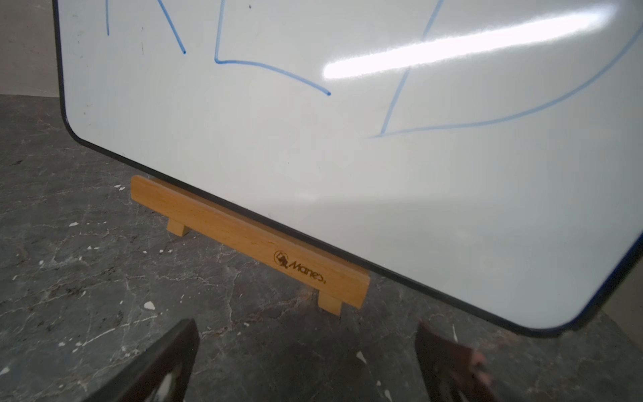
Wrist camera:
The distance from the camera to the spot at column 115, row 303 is 0.166 m.
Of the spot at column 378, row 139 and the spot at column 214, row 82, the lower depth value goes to the spot at column 378, row 139.
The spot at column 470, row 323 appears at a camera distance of 0.181 m.
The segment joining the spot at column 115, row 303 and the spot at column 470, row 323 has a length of 0.274 m.
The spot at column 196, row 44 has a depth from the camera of 0.146 m.
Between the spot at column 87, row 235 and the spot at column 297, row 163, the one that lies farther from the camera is the spot at column 87, row 235.
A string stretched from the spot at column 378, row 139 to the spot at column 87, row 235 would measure 0.256 m.
